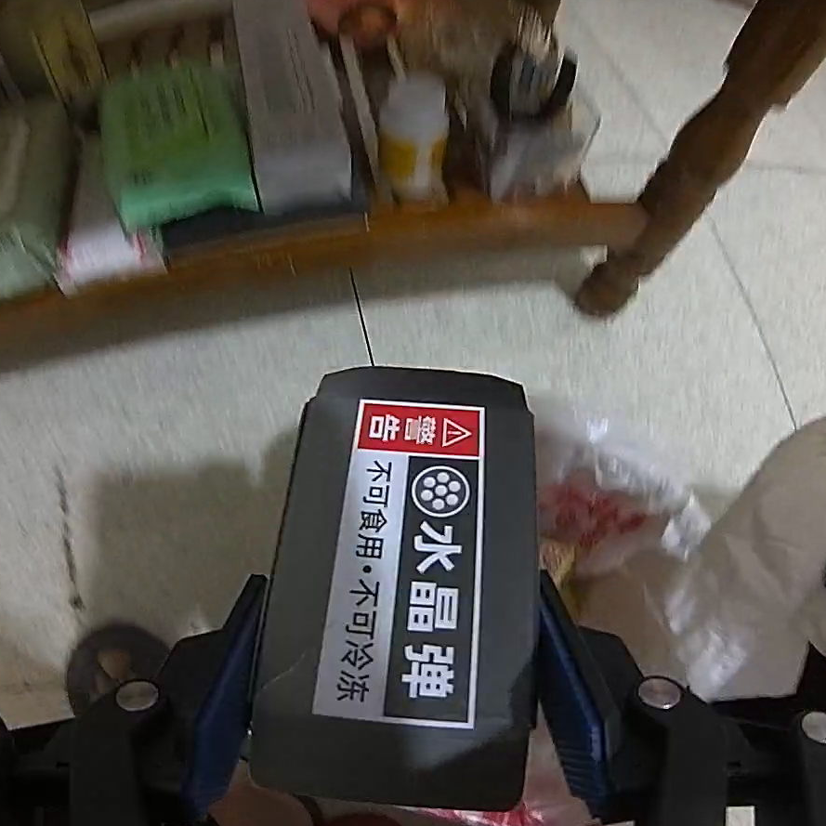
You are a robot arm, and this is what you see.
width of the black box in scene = 48 mm
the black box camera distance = 88 mm
